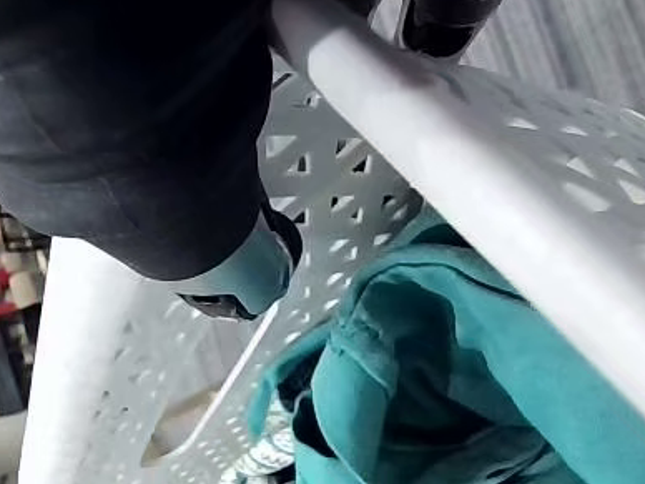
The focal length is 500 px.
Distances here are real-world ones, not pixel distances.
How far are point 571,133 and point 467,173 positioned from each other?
0.046 metres

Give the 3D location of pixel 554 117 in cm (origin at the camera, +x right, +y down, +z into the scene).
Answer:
(4.3, -2.4, 10.6)

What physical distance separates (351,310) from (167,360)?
0.186 feet

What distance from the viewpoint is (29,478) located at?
0.171m

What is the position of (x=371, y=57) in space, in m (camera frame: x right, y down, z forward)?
(0.006, -0.025, 0.070)

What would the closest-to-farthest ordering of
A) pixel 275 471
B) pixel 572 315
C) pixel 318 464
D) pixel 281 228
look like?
1. pixel 572 315
2. pixel 281 228
3. pixel 318 464
4. pixel 275 471

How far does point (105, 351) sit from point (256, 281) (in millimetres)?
60

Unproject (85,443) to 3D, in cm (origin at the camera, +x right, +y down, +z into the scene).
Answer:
(-7.8, 6.7, 15.6)

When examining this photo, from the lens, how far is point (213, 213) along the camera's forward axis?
0.073 metres

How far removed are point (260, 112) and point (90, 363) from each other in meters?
0.096

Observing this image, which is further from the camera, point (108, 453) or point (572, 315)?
point (108, 453)

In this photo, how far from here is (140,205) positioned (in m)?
0.064

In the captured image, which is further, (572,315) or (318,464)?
(318,464)

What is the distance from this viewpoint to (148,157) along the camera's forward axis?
0.195 ft

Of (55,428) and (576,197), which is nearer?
(576,197)

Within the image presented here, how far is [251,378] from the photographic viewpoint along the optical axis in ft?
0.625

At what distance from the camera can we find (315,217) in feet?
0.482

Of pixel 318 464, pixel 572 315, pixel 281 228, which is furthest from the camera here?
pixel 318 464

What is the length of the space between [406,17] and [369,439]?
0.355 feet

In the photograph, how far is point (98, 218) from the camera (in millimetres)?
64

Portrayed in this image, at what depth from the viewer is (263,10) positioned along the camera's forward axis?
0.222 ft

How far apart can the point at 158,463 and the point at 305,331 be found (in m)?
0.087

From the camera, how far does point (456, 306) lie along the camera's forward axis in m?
0.144
